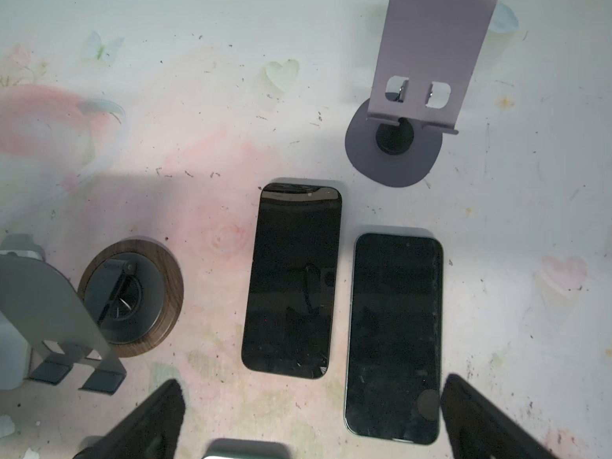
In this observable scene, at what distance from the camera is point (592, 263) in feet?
0.713

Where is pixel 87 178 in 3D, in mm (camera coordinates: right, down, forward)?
(-213, -46, 260)

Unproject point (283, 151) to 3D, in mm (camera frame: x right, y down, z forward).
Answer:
(-21, -68, 252)

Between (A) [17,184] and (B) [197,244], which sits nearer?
(B) [197,244]

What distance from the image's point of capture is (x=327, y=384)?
213 millimetres

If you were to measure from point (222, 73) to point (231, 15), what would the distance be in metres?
0.063

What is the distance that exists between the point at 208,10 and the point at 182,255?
0.794 feet

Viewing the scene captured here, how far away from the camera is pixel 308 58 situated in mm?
268

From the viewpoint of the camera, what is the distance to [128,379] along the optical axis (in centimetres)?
22.3

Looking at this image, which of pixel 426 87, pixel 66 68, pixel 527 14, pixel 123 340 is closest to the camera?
pixel 426 87

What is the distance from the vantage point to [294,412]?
21.0cm

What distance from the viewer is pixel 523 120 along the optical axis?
0.797 feet

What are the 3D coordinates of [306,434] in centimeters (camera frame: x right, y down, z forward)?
(0.1, 15.2, 20.7)

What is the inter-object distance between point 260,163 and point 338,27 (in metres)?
0.153

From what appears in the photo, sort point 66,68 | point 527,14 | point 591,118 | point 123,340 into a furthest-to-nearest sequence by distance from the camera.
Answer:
point 66,68 → point 527,14 → point 591,118 → point 123,340

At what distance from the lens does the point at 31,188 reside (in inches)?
10.32

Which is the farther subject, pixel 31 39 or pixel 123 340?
pixel 31 39

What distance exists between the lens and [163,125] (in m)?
0.265

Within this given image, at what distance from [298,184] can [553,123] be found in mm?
233

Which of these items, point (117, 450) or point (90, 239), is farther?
point (90, 239)

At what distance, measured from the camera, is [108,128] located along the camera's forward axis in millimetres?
269

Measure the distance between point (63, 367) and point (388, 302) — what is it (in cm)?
25.0

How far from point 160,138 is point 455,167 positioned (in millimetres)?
279
